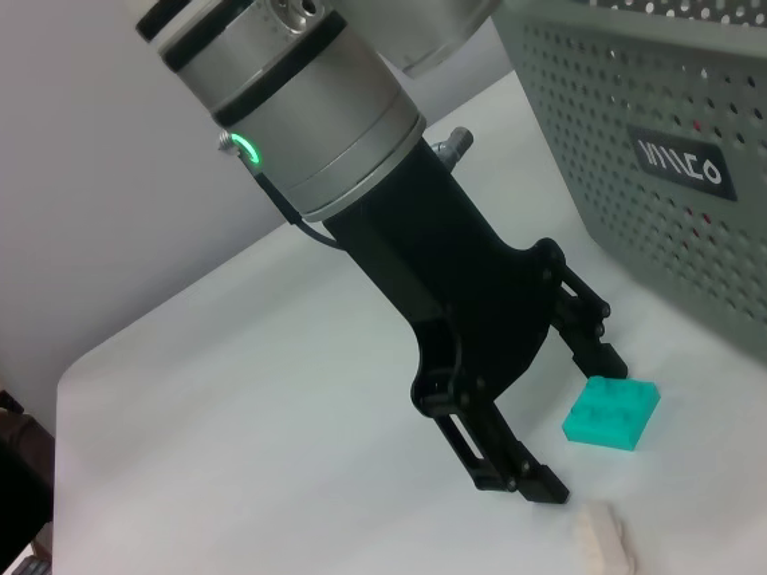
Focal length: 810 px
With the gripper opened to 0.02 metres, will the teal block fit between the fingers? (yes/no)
No
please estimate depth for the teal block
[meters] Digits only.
0.346
